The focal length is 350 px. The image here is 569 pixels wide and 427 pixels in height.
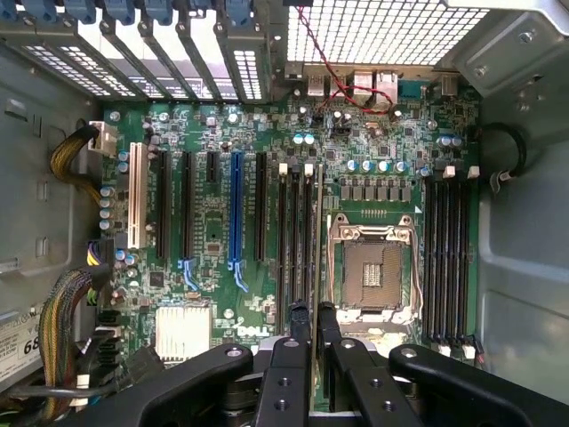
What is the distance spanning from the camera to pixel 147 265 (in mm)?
296

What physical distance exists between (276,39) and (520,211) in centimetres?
21.1

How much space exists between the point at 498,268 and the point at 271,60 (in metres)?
0.237

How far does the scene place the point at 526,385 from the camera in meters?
0.237

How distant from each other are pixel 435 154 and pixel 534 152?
0.076 meters

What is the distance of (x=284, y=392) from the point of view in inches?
3.22

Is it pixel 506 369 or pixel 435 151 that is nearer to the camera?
pixel 506 369

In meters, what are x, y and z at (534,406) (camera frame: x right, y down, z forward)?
(0.055, 0.042, 0.076)

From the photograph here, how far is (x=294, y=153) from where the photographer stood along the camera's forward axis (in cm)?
29.8

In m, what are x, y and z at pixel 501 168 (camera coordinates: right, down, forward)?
(0.172, -0.039, 0.273)

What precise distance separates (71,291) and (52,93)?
13.9cm

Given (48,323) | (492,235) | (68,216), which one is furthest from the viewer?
(492,235)

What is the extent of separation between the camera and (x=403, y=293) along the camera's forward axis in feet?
0.975

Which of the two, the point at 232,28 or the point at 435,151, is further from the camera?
the point at 435,151

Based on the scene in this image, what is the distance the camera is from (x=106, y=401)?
0.078m

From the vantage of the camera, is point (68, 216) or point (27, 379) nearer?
point (27, 379)

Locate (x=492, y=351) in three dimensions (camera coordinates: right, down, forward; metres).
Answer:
(0.167, 0.107, 0.276)

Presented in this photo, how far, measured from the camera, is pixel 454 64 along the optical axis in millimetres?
252

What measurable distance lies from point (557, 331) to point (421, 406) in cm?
17.1

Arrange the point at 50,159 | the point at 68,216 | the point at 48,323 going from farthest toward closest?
the point at 68,216 > the point at 50,159 > the point at 48,323

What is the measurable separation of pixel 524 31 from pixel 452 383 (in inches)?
7.43

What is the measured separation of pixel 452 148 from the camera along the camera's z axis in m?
0.300

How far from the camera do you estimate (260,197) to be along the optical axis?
0.954ft
